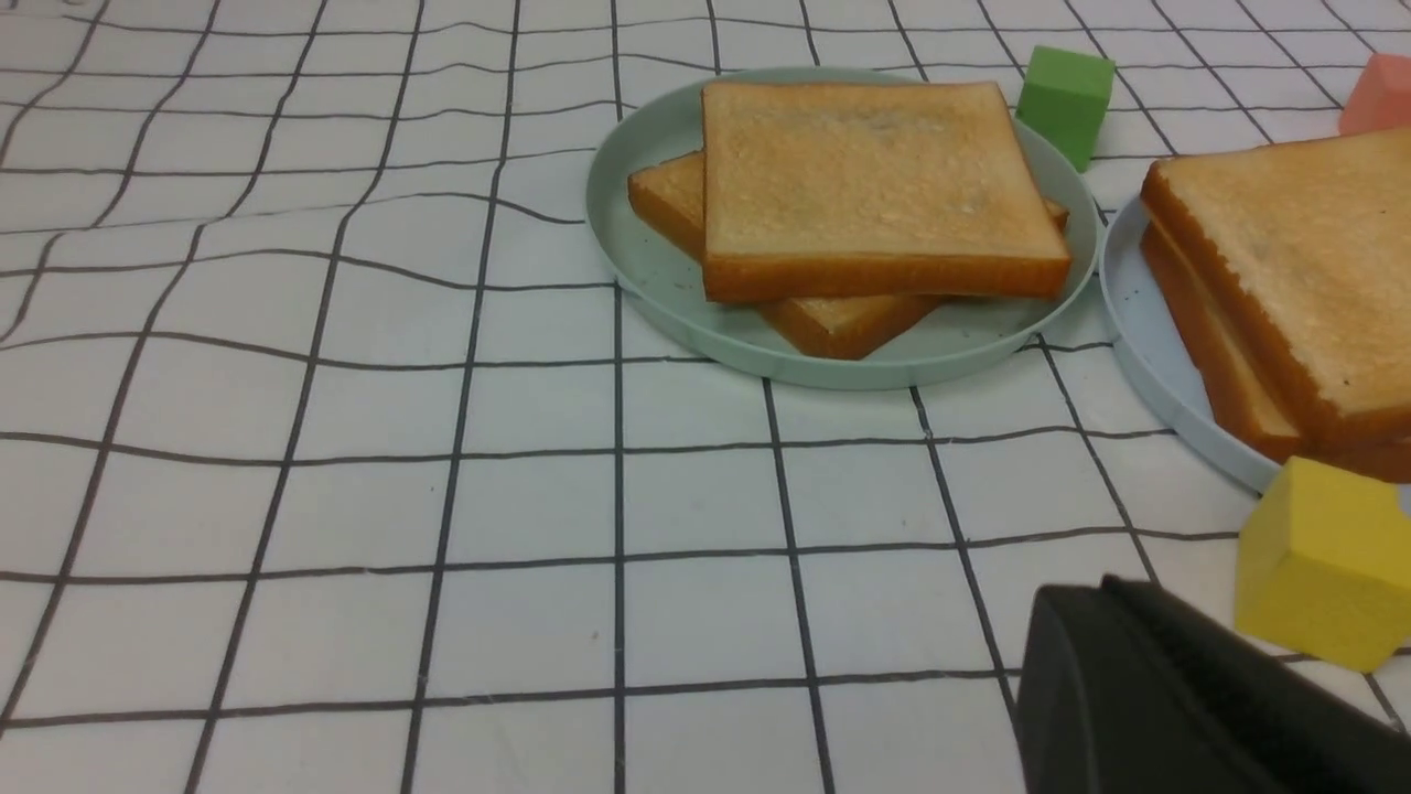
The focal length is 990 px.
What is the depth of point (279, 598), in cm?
25.7
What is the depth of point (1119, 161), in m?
0.42
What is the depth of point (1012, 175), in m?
0.34
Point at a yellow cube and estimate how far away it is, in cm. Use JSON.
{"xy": [1323, 562], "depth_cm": 23.8}
